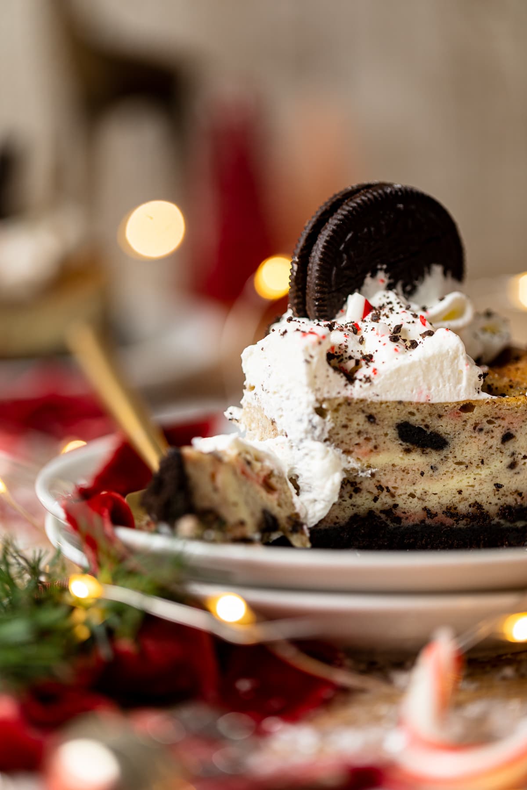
3D dist the surface at (x=114, y=607) to the whipped cream topping seen at (x=359, y=371):
8.3 cm
the bite-sized piece of cheesecake seen at (x=224, y=495) observed depth:
29.2 cm
camera depth of the whipped cream topping seen at (x=359, y=371):
31.4 cm
estimated depth of the oreo cookie seen at (x=370, y=245):
33.7 cm
lens-to-surface at (x=146, y=639) distance:
27.6 cm
the surface at (x=349, y=568) distance to camera:
27.0 cm
distance from camera to the surface at (x=135, y=554):
28.5 cm
